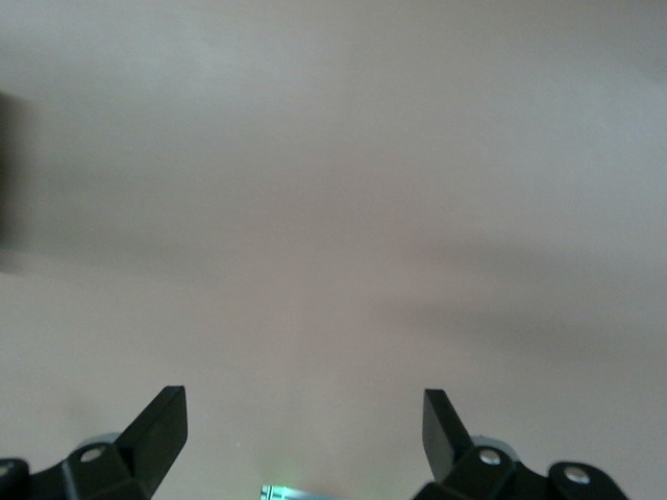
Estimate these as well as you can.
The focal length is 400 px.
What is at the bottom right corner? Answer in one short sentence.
It is a black gripper finger with metal screws.
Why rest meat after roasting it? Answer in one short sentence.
Resting helps the meat keep its juices when it is cut.
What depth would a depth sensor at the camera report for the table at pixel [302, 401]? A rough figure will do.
61 cm.
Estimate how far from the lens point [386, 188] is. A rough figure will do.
52 cm.
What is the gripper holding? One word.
Nothing
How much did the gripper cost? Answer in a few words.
Can't tell from the photo.
